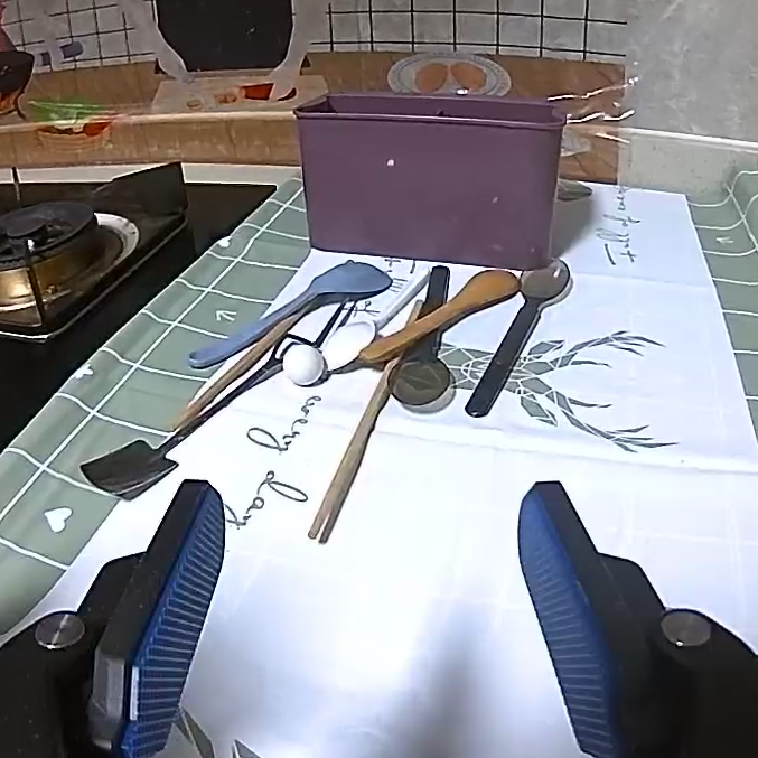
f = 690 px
From the purple rectangular plastic holder located at (432, 177) to the dark metal spoon located at (544, 283): what is the 3D move in camera-relative left/right, up/down and forward/back? Report lengths in cm. Round it.
right 8, down 7, back 1
Would a finger opening of 30 centimeters be too small for the purple rectangular plastic holder located at (432, 177)? Reply YES or NO.
NO
